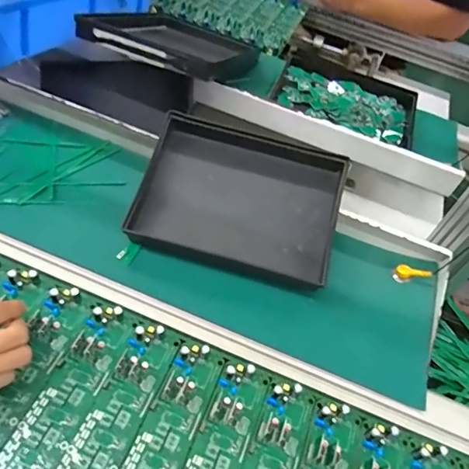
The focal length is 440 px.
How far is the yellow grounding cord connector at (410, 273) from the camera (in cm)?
53.2
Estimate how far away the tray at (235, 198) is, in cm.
52.5
